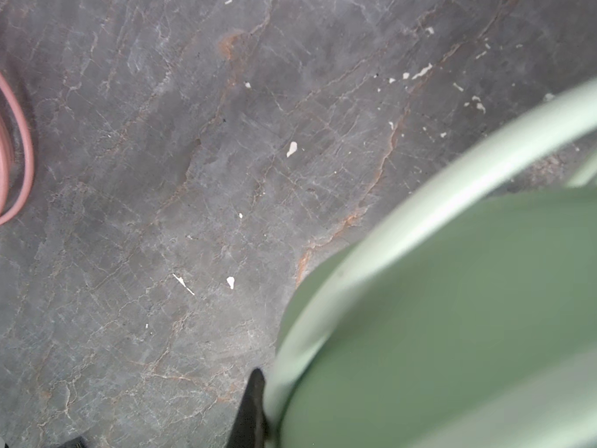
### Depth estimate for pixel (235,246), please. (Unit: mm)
Around 242 mm.

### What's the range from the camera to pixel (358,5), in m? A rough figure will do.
Around 0.19 m.

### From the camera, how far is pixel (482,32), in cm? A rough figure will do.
Around 19 cm.

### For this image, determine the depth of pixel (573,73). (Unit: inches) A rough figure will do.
Around 8 in.

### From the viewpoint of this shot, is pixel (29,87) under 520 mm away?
Yep.

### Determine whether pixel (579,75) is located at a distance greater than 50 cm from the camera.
Nope.

